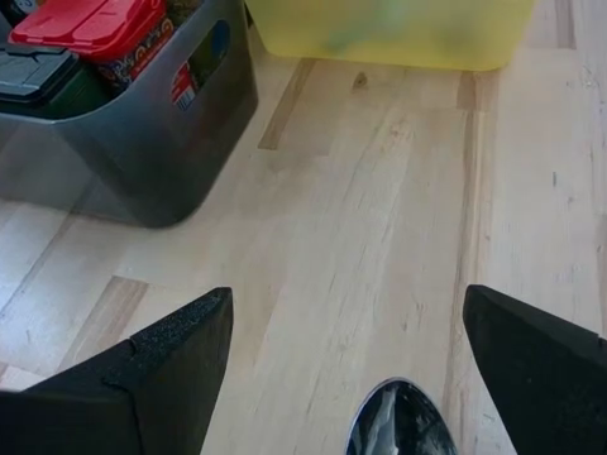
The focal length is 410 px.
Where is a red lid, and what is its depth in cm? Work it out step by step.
Pixel: (99, 27)
Edges: (13, 30), (149, 30)
Size in pixels = 149 - 13 = 136 px
Actual size: about 6.3 cm
Distance = focal length * actual size / size in pixels = 410 * 6.3 / 136 = 19.0 cm
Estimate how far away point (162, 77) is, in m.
0.17
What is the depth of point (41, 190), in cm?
21.8
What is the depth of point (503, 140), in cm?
21.8
